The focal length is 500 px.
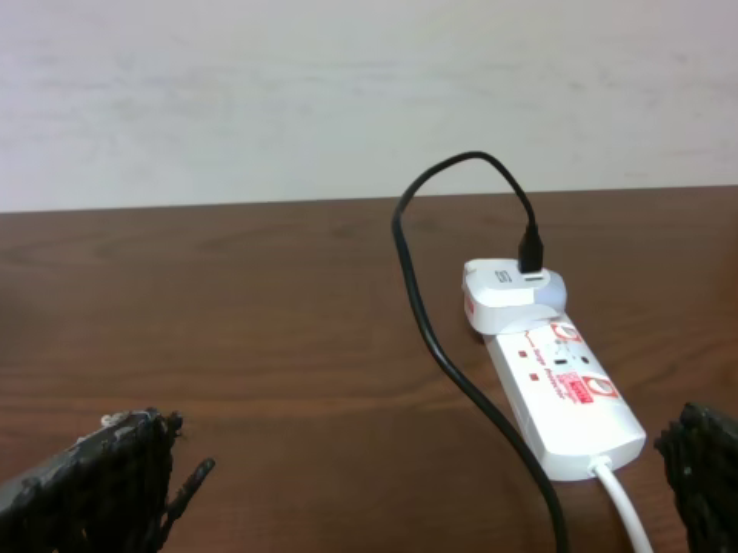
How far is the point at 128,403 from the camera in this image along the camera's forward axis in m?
0.345

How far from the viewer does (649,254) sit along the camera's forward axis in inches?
19.23

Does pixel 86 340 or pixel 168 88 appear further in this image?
pixel 168 88

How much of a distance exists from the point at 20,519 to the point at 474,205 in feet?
1.853

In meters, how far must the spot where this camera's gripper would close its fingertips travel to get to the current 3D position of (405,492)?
0.198

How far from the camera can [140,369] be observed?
1.223ft

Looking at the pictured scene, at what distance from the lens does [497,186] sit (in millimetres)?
631

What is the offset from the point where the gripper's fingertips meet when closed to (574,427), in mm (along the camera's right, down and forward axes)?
(109, 52, 180)

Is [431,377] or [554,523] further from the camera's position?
[431,377]

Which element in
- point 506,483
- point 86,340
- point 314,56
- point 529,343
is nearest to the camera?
point 506,483

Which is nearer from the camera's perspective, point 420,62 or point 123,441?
point 123,441

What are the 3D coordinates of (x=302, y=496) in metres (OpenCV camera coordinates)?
(-0.036, 0.120, 0.275)

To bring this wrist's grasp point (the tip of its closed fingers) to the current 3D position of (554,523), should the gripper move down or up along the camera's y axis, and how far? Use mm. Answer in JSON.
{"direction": "down", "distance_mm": 93}

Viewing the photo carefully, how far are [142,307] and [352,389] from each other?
0.695 feet

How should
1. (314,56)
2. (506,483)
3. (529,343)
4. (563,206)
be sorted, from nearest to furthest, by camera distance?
(506,483) → (529,343) → (314,56) → (563,206)

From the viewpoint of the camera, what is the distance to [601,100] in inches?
22.82

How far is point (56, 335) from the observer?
1.353 feet

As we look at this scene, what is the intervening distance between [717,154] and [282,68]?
1.854ft

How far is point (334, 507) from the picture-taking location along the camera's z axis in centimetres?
26.9

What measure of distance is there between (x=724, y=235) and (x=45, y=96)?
2.449ft

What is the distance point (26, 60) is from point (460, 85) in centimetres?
45.2

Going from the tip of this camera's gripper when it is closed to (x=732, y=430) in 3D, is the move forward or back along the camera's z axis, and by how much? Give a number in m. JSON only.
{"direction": "back", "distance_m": 0.023}

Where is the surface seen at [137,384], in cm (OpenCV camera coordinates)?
(-15.9, 7.5, 35.9)

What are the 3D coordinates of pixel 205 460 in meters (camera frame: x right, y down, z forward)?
(-0.095, 0.108, 0.301)

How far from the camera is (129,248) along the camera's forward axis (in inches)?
20.94

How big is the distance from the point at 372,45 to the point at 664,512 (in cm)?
49.7

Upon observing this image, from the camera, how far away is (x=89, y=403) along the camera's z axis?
1.138 ft
